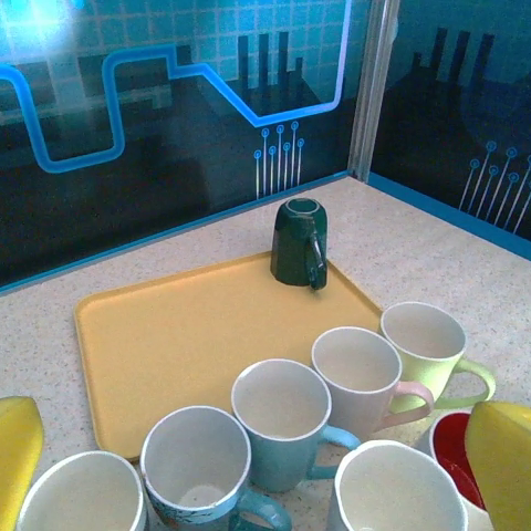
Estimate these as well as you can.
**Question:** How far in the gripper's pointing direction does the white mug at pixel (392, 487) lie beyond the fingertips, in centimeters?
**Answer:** 14.4 centimeters

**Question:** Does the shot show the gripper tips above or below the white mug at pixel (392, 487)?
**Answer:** Above

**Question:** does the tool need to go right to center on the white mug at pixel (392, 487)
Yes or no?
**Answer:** Yes

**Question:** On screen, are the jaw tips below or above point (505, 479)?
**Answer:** Above

